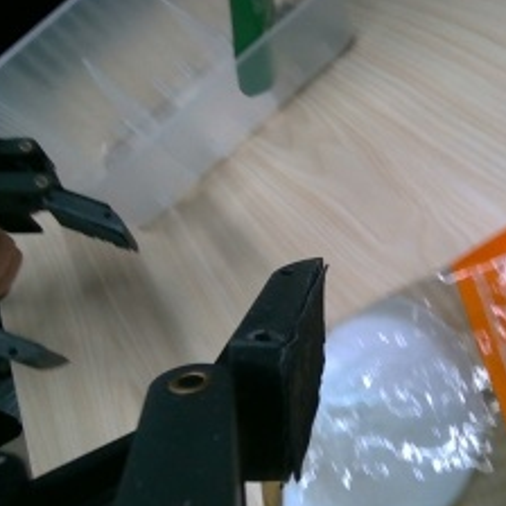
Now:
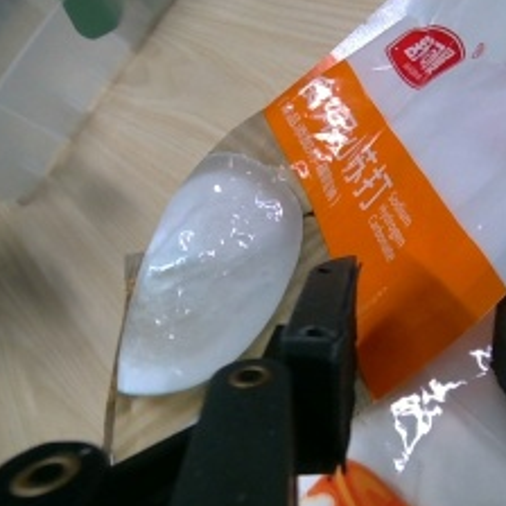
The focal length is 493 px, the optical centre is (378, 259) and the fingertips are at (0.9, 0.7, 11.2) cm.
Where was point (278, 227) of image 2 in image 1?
[459, 398]
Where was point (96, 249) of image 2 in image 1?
[211, 296]
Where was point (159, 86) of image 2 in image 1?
[303, 158]
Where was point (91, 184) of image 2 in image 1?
[218, 231]
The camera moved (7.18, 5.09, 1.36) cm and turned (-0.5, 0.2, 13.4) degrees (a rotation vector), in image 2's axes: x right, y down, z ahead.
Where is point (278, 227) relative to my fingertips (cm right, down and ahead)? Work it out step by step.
Same point in image 1: (459, 398)
Lens distortion: small
Corrected for the turn = (459, 398) rotated by (0.5, -0.2, -13.4) degrees = (486, 371)
Shift in x = 486 - 278 = 208 px
Pixels from centre = 486 - 378 = 108 px
Depth = (focal length * move right - pixels from centre * move ahead) / shift = (493 * 7.18 - 108 * 1.36) / 208 = (3539.74 - 146.88) / 208 = 3392.86 / 208 = 16.3 cm
Right of the camera = (x - centre x) * depth / focal length = (278 - 378) * 16.3 / 493 = -3.3 cm
Down from the camera = (y - centre y) * depth / focal length = (227 - 259) * 16.3 / 493 = -1.1 cm
From the fingertips = (right, down, depth) - fingertips = (-3.3, -1.1, 16.3) - (0.9, 0.7, 11.2) = (-4.2, -1.8, 5.1) cm
Is that point where the fingertips would close? no
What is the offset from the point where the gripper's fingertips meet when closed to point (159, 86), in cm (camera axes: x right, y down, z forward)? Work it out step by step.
Same point in image 1: (303, 158)
Lens distortion: small
Corrected for the turn = (303, 158) rotated by (0.5, -0.2, -13.4) degrees = (279, 174)
Shift in x = 279 - 159 = 120 px
Pixels from centre = 279 - 378 = -99 px
Depth = (focal length * move right - pixels from centre * move ahead) / shift = (493 * 7.18 - (-99) * 1.36) / 120 = (3539.74 - (-134.64)) / 120 = 3674.38 / 120 = 30.6 cm
Right of the camera: about -13.8 cm
Down from the camera: about -10.9 cm
From the fingertips = (right, down, depth) - fingertips = (-13.8, -10.9, 30.6) - (0.9, 0.7, 11.2) = (-14.7, -11.6, 19.4) cm
Is that point where the fingertips would close? no
